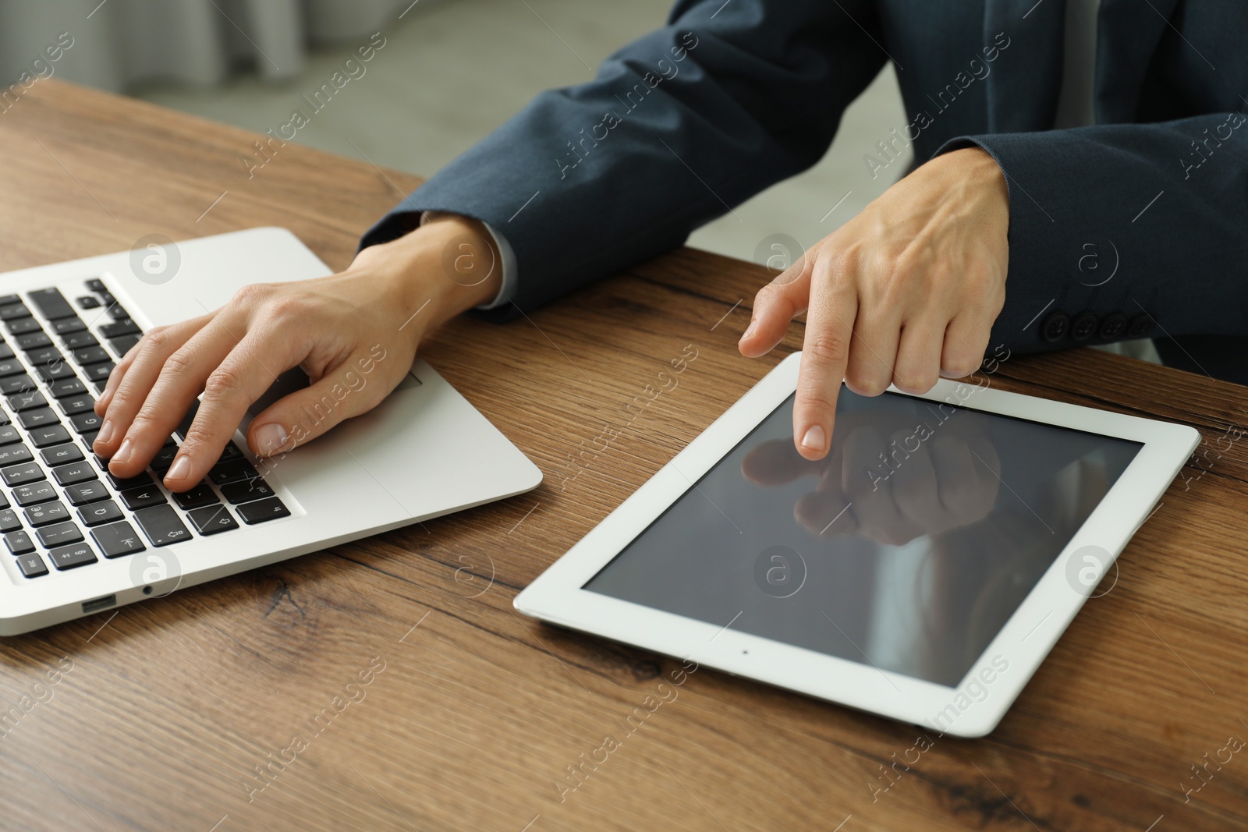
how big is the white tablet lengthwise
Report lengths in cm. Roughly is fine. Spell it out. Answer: Twenty-five centimetres.
